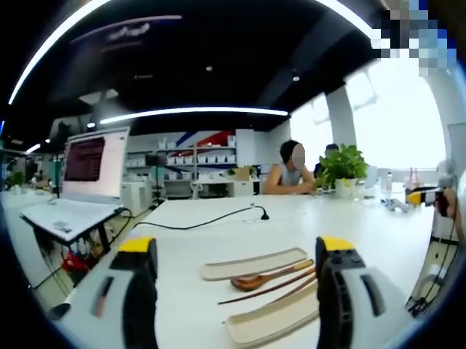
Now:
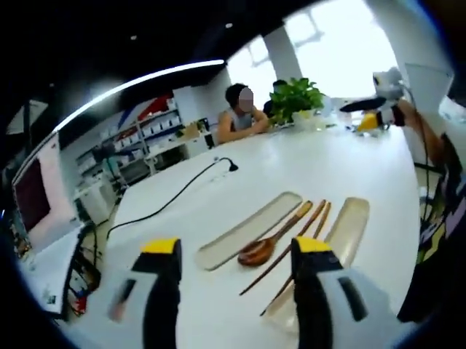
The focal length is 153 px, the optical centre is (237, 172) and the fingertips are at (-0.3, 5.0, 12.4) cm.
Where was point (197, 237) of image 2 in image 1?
[209, 256]
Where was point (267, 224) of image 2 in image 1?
[269, 266]
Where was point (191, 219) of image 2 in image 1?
[211, 243]
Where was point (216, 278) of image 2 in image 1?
[209, 287]
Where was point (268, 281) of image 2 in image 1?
[246, 303]
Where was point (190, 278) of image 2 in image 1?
[188, 280]
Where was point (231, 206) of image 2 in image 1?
[248, 244]
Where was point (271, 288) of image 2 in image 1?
[245, 308]
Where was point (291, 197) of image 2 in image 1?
[299, 253]
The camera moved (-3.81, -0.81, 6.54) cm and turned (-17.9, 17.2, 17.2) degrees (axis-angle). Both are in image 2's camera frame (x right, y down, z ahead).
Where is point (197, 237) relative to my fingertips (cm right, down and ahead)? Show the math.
Match in image 1: (209, 256)
Lens distortion: too large to triangulate
Depth by eye ≈ 28.9 cm
Right of the camera ≈ -8.2 cm
Down from the camera ≈ 13.5 cm
Offset = (right, down, depth) - fingertips = (-8.2, 13.5, 28.9) - (-0.3, 5.0, 12.4) = (-7.9, 8.5, 16.5) cm
Between the fingers? no
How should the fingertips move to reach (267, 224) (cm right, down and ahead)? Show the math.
Match in image 1: (269, 266)
Lens distortion: too large to triangulate
Depth by eye ≈ 27.3 cm
Right of the camera ≈ 5.7 cm
Down from the camera ≈ 9.8 cm
Offset = (right, down, depth) - fingertips = (5.7, 9.8, 27.3) - (-0.3, 5.0, 12.4) = (6.0, 4.8, 14.9) cm
Between the fingers? no
